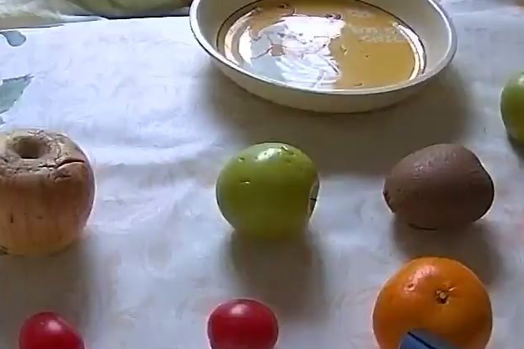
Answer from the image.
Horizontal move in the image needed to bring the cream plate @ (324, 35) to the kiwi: right.
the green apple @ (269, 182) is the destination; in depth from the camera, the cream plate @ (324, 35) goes closer
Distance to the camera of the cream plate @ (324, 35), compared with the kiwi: farther.
